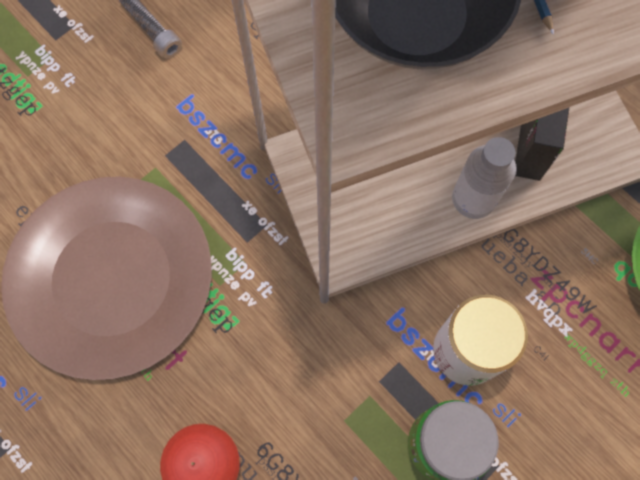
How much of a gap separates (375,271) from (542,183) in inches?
8.50

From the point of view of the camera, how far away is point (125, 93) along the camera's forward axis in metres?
0.893

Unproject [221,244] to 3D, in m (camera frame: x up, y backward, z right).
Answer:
(-0.005, -0.835, -0.111)

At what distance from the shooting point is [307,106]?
513mm

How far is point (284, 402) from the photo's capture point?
0.782 m

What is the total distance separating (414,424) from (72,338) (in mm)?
372

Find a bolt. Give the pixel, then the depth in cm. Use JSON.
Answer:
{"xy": [154, 29], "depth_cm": 89.0}

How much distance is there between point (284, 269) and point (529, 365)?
0.930ft

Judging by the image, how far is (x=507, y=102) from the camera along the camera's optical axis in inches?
20.19

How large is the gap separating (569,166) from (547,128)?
4.03 inches

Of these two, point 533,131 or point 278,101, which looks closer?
point 533,131

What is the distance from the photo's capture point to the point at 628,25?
530 millimetres

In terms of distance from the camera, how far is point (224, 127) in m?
0.878

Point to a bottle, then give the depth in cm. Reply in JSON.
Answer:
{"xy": [484, 178], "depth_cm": 73.3}

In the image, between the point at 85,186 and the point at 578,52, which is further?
the point at 85,186

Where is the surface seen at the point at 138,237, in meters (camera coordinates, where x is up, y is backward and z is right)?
(0.003, -0.834, -0.203)

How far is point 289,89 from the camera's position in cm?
51.7

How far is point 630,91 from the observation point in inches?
35.01

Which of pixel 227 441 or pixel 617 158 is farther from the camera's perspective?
pixel 617 158
